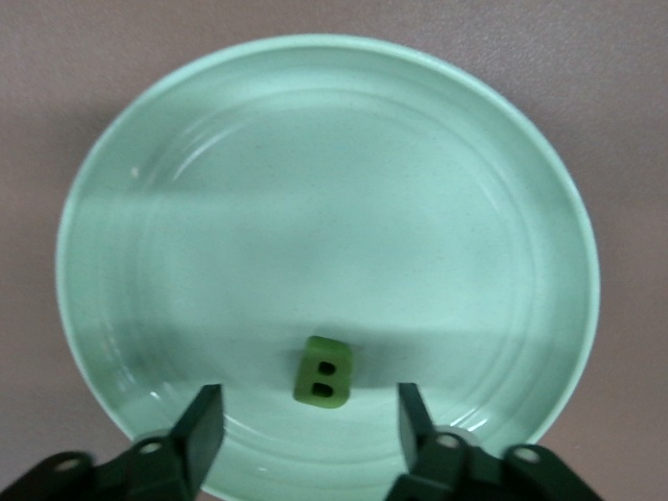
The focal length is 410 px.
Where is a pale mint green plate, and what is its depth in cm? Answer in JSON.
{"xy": [339, 188], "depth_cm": 15.2}
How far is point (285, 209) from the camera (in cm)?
15.6
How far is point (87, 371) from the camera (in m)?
0.16
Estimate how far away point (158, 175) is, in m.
0.15
